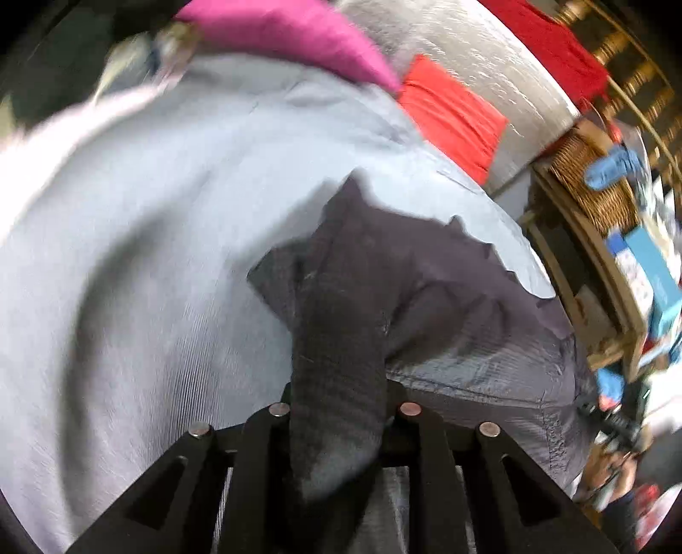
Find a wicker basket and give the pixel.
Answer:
(609, 210)

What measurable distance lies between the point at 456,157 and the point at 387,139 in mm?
348

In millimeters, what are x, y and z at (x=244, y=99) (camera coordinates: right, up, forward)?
(-145, 288, 295)

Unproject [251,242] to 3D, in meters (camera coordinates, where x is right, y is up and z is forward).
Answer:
(-0.062, 0.034, 0.171)

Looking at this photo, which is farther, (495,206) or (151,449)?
(495,206)

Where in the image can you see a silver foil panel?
(489,56)

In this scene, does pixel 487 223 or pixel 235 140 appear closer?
pixel 235 140

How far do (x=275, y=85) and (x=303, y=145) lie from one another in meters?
0.155

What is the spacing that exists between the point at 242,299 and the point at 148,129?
0.796ft

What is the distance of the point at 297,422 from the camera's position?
0.245 feet

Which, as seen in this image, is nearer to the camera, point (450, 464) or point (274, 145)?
point (450, 464)

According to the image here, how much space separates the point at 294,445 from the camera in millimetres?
70

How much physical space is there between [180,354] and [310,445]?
89 mm

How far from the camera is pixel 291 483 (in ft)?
0.212

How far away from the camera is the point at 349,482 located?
0.066 metres

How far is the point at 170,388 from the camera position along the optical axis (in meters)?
0.105

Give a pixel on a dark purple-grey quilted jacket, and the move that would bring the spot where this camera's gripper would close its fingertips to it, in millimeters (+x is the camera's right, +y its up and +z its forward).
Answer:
(469, 341), offset (93, -1, 45)

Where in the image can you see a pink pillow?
[290,30]

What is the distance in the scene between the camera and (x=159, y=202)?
148 millimetres

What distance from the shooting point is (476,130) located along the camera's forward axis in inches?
25.10

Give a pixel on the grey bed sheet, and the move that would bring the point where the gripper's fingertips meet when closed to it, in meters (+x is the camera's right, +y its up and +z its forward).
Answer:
[149, 255], offset (-0.118, 0.058, -0.001)

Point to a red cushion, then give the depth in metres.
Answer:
[451, 114], 0.606 metres

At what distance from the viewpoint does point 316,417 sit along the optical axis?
7.6cm
